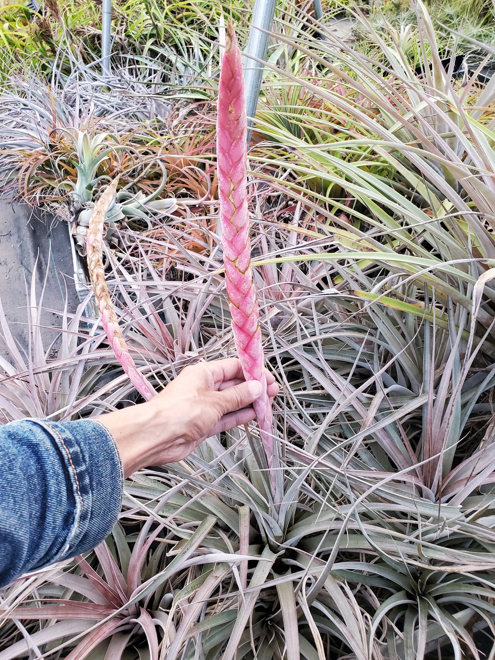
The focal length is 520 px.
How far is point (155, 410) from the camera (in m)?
0.61
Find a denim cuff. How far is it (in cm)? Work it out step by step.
Pixel: (87, 484)
Edges: (87, 420), (87, 550)
Apparent size = 550 - 420 = 130 px
True size: about 13.0 cm
Distance = focal length * true size / apparent size = 520 * 13.0 / 130 = 52.0 cm
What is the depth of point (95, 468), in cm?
52.2
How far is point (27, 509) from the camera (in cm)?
47.2
